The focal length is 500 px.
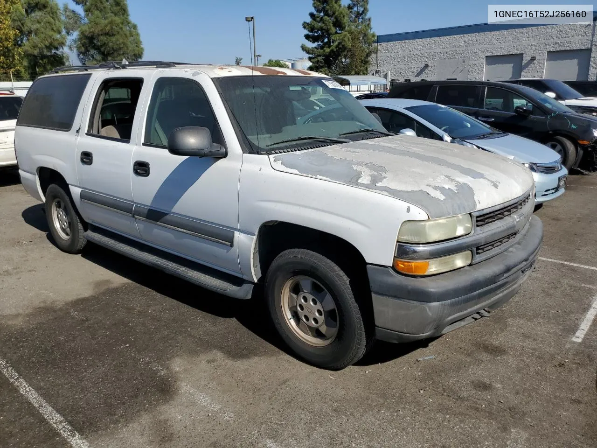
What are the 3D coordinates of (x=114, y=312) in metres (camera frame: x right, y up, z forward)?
(-1.58, -0.76, 4.30)

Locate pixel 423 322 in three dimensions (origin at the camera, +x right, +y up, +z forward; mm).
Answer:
(695, -547, 2781)

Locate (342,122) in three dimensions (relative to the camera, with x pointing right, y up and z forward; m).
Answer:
(0.36, 0.84, 4.12)

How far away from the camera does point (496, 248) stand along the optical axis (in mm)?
3166

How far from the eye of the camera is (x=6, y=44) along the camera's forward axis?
26781 mm

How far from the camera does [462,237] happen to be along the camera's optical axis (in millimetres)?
2885

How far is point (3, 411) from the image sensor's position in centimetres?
300

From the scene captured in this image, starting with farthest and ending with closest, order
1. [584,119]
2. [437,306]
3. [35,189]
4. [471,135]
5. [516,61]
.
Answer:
[516,61] > [584,119] > [471,135] > [35,189] > [437,306]

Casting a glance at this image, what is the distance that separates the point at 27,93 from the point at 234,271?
399 cm

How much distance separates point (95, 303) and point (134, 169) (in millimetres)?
1299

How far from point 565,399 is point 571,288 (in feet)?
6.40

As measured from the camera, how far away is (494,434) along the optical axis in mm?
2727

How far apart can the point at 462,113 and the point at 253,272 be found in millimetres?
5886

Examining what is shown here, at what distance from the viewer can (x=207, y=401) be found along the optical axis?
306 centimetres

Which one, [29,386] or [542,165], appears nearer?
[29,386]

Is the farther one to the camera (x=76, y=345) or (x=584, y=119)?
(x=584, y=119)

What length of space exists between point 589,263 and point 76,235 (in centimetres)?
551

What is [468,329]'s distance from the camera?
3914 millimetres

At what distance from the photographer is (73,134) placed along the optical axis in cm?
490

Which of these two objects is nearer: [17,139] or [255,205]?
[255,205]

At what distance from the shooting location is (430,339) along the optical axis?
3766mm

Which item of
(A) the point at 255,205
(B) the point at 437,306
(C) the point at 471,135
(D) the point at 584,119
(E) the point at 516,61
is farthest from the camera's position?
(E) the point at 516,61

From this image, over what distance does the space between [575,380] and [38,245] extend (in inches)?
229
